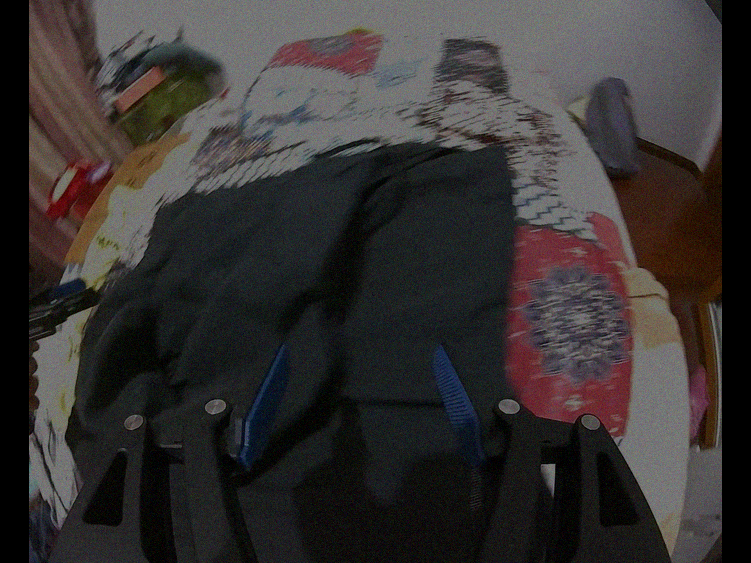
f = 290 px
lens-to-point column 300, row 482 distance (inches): 6.1
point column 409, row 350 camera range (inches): 8.1
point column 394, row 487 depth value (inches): 5.9
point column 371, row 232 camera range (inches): 10.1
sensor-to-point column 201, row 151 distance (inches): 19.7
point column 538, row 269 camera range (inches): 10.1
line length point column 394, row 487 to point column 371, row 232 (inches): 8.0
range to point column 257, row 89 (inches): 18.6
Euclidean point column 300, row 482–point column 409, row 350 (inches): 4.7
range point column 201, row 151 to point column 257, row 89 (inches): 7.0
